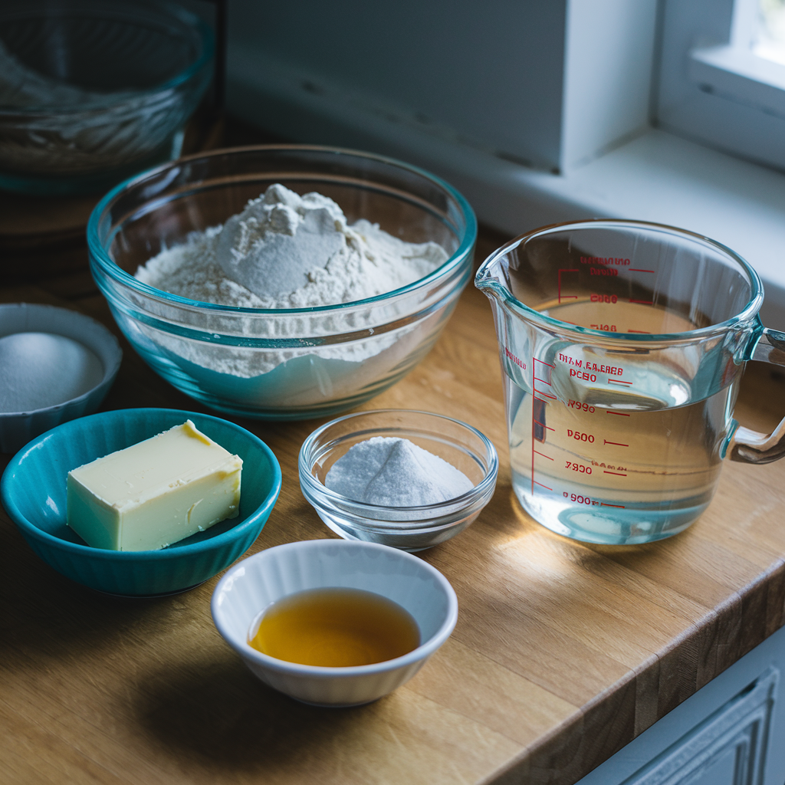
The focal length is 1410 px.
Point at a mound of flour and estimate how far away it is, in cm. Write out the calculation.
Pixel: (284, 280)
Opposite edges: (138, 325), (447, 257)
Apparent size = sqrt((447 - 138)**2 + (325 - 257)**2) = 316 px
True size ~ 18.0 cm
Distance from the camera = focal length * true size / apparent size = 1410 * 18.0 / 316 = 80.3 cm
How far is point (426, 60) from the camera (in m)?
1.055
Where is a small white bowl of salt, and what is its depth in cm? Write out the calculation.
Pixel: (398, 477)
Opposite edges: (300, 473), (495, 480)
Apparent size = sqrt((495 - 300)**2 + (480 - 473)**2) = 195 px
True size ~ 10.2 cm
Distance from the camera = focal length * true size / apparent size = 1410 * 10.2 / 195 = 73.8 cm
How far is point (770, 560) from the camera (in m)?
0.736
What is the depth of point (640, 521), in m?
0.731
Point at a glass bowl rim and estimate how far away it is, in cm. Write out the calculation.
Pixel: (238, 311)
Opposite edges: (87, 238), (477, 226)
Apparent size = sqrt((477 - 87)**2 + (238 - 226)**2) = 390 px
True size ~ 22.4 cm
Distance from the camera = focal length * true size / apparent size = 1410 * 22.4 / 390 = 81.0 cm
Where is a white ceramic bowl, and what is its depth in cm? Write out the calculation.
Pixel: (334, 573)
Opposite edges: (211, 608), (457, 615)
Apparent size = sqrt((457 - 211)**2 + (615 - 608)**2) = 246 px
True size ~ 11.6 cm
Distance from the camera = focal length * true size / apparent size = 1410 * 11.6 / 246 = 66.5 cm
